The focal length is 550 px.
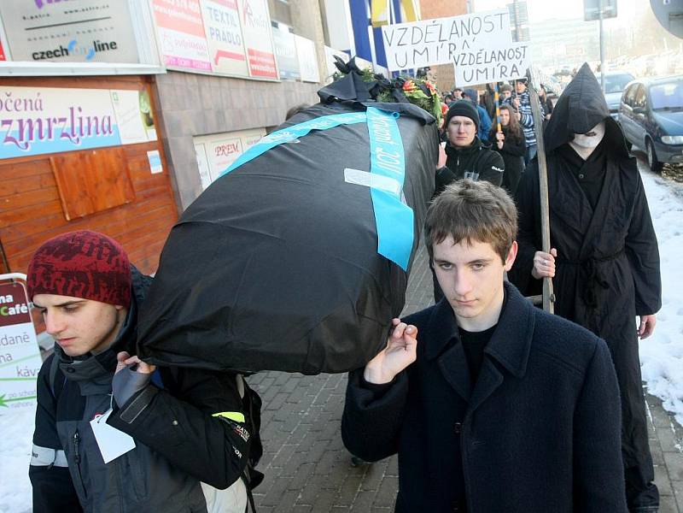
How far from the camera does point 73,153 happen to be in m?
5.80

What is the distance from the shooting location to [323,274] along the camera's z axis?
1.33 m

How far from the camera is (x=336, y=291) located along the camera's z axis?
4.32ft

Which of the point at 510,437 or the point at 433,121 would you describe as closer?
the point at 510,437

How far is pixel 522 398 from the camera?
1.48 meters

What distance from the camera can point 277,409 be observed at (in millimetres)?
4211

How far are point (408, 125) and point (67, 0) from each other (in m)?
5.89

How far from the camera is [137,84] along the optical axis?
6910 mm

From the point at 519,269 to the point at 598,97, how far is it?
2.95 feet

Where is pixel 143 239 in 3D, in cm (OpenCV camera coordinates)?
(-253, -21, 702)

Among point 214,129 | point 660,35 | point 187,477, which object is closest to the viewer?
point 187,477

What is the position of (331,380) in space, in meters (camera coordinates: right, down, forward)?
(-0.08, 1.03, 4.55)

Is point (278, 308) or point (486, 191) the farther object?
point (486, 191)

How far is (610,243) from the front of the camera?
8.49 ft

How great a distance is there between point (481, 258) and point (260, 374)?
145 inches

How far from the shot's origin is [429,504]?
159 cm

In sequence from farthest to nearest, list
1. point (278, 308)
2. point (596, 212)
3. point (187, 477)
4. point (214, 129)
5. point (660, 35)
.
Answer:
point (660, 35) → point (214, 129) → point (596, 212) → point (187, 477) → point (278, 308)

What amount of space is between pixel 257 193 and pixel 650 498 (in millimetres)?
2409

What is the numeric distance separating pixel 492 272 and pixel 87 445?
1266mm

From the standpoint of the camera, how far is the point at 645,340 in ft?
14.6

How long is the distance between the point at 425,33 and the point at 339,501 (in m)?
3.12

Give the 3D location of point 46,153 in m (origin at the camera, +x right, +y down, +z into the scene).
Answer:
(-2.93, -1.02, 5.44)

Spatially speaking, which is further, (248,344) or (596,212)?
(596,212)
